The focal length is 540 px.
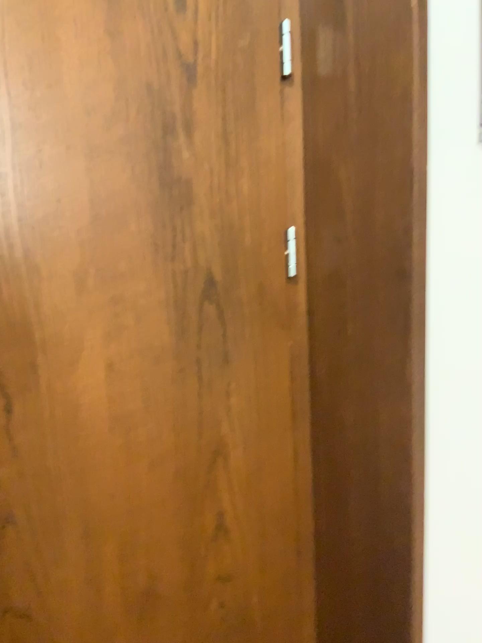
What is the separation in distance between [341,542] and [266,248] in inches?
22.6

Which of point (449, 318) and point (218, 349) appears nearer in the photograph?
point (449, 318)

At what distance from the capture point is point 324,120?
0.89 m

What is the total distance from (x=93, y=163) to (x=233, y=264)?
28cm

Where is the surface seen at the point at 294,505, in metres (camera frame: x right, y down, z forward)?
(0.10, 0.37, 1.04)

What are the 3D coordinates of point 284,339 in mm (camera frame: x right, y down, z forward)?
(81, 46, 996)

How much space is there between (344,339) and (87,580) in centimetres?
60

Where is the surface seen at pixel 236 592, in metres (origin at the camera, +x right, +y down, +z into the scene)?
(-0.01, 0.53, 1.02)

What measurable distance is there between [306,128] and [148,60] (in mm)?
288

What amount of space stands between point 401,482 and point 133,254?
0.55 metres

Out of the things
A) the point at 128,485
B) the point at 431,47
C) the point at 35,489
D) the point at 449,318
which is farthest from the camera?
the point at 128,485

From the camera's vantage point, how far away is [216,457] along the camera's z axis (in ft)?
3.18

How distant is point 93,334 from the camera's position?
33.7 inches

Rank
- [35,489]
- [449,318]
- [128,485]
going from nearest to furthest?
[449,318], [35,489], [128,485]

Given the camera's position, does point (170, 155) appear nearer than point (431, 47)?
No

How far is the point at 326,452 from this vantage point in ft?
3.23

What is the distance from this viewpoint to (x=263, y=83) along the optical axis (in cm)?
92

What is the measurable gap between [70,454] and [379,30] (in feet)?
2.60

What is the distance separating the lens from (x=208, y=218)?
0.91 meters

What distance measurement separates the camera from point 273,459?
1016mm

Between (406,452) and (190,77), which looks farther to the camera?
(190,77)

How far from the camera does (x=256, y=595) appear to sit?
1.04 meters

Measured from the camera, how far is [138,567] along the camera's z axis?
3.06 feet
